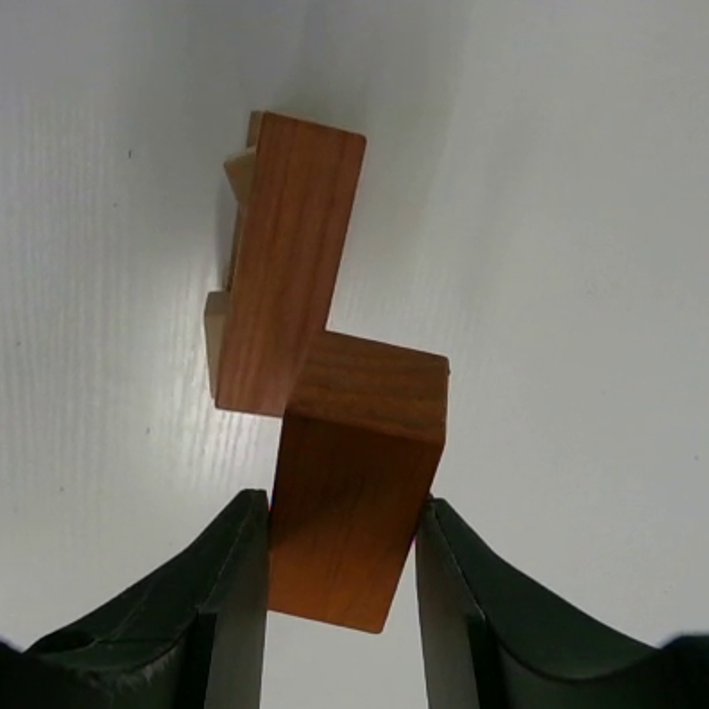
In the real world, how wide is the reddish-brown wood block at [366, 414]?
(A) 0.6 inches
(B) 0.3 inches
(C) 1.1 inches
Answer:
(C)
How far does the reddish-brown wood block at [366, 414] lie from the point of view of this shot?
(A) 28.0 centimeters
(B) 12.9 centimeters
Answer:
(B)
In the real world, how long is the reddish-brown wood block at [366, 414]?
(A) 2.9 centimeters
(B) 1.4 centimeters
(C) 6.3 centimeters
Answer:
(C)
